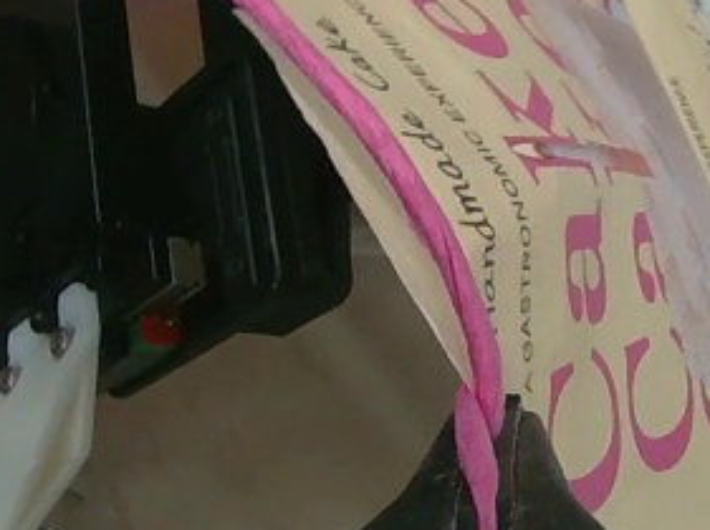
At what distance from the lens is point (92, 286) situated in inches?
7.22

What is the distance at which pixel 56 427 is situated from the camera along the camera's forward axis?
186mm

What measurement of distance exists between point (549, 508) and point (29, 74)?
0.135 metres

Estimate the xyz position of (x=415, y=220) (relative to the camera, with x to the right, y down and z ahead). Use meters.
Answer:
(0.009, -0.006, 0.138)

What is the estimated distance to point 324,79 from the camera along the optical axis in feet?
0.473

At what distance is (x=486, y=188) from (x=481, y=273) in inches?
0.74

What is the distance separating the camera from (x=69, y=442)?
18.6cm

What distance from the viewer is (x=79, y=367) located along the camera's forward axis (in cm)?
18.6

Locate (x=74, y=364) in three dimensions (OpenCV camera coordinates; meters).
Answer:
(-0.049, 0.018, 0.186)

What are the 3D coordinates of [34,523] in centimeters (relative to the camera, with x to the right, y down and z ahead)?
(-5.5, 4.5, 18.3)

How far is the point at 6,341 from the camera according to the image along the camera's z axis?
20.2 centimetres

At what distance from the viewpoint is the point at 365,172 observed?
14.0 cm

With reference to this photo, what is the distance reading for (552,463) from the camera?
0.117m

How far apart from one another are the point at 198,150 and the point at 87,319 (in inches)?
1.42

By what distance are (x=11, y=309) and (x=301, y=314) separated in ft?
0.185

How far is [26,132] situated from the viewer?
0.191m

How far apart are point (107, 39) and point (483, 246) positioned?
0.290 feet
